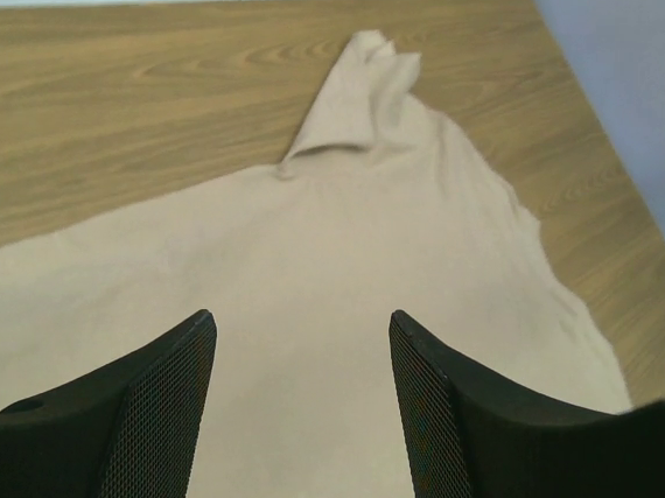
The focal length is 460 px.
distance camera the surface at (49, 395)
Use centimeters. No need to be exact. The camera is 8 centimeters from the surface at (49, 395).
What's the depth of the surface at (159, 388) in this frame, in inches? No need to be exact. 4 inches from the camera.
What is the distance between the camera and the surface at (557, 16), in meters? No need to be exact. The depth is 0.70 meters.
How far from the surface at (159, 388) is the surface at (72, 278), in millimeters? 232 millimeters
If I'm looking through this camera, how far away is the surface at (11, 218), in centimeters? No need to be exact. That's 28 centimeters.
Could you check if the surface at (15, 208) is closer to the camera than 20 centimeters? No
